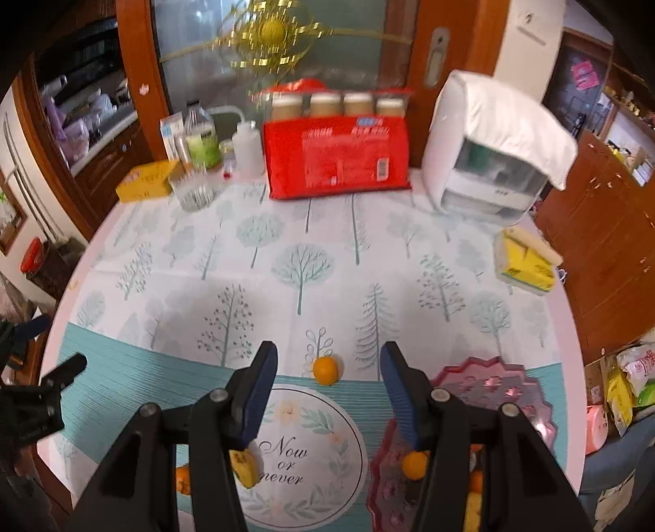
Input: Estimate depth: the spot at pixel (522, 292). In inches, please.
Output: 14.9 inches.
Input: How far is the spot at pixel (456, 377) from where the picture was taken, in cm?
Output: 24.4 centimeters.
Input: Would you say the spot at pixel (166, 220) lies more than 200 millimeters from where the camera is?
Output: Yes.
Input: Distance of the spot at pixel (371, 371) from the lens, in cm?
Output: 30.7 centimeters.
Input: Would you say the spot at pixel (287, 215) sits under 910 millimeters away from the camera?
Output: Yes.
